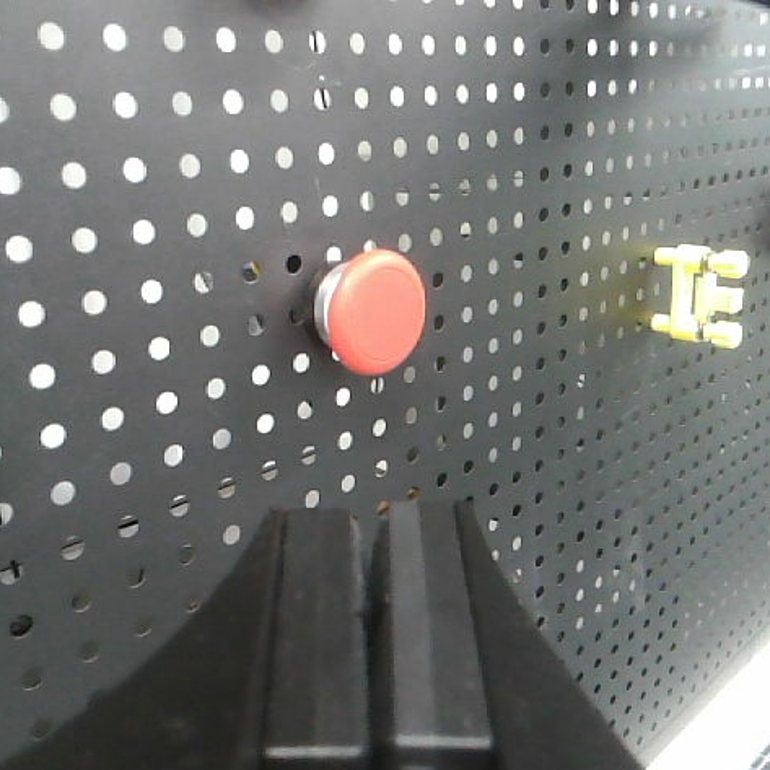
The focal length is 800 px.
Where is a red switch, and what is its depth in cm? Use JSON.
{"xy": [370, 301], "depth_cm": 23.9}
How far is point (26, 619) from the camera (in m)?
0.214
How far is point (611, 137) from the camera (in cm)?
35.0
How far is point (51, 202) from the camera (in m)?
0.198
